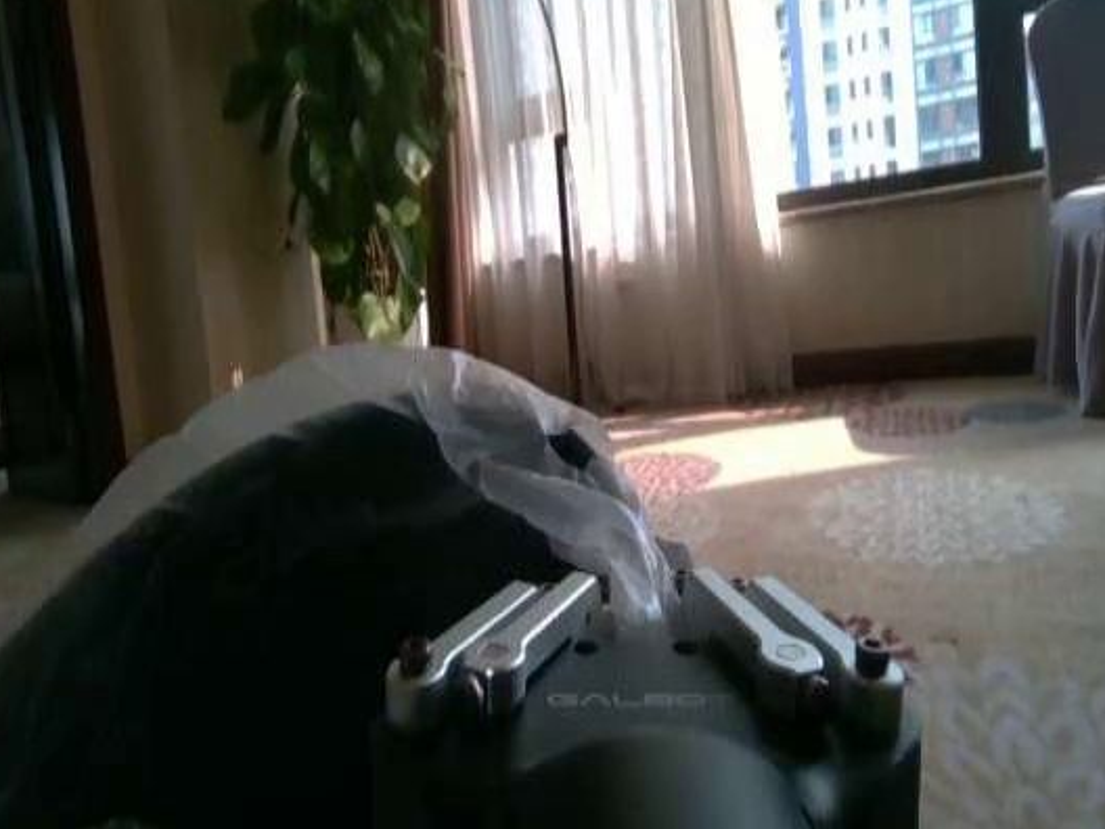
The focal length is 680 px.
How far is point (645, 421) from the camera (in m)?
2.234
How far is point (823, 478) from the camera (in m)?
1.480
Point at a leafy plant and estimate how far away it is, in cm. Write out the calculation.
Location: (342, 61)
Endpoints: (224, 114), (434, 51)
Size in the image = sqrt((434 - 224)^2 + (114 - 51)^2) = 219 px
Actual size: about 66.8 cm
Depth = focal length * actual size / size in the image = 680 * 66.8 / 219 = 207.4 cm
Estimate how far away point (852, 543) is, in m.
1.162
